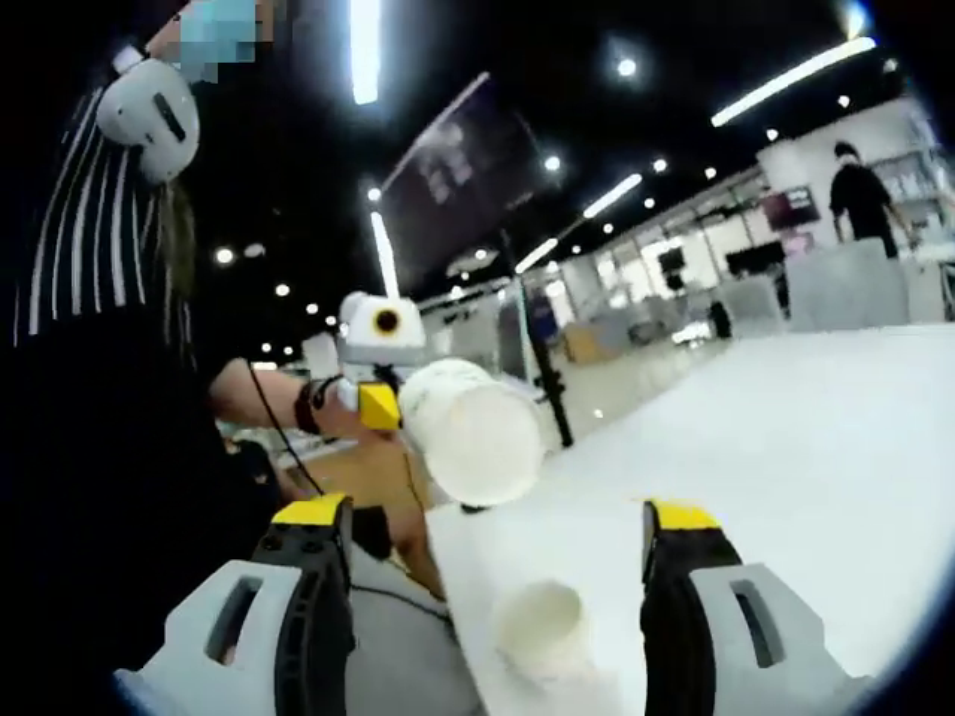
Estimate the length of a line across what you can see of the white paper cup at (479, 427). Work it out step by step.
Actual size ≈ 5.1 cm
Opposite edges: (423, 459), (529, 399)
Size in pixels = √((529 - 423)² + (459 - 399)²) = 122 px
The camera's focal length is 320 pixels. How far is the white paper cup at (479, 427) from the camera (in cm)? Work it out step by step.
Distance = focal length · actual size / size in pixels = 320 · 5.1 / 122 = 13.4 cm
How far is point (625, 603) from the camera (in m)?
0.235
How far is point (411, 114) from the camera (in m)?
1.972
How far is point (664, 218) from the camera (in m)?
4.636
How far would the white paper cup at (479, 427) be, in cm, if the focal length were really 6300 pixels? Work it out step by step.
Distance = focal length · actual size / size in pixels = 6300 · 5.1 / 122 = 263.4 cm
